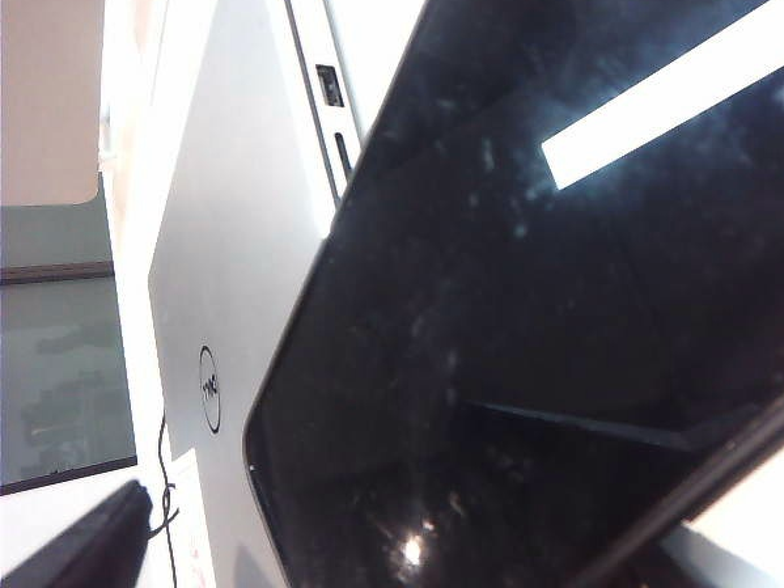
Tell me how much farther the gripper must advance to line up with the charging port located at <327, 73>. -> 11.0 cm
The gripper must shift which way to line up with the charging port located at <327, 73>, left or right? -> Left
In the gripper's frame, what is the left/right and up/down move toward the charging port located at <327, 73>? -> Left: 2.1 cm / up: 4.1 cm
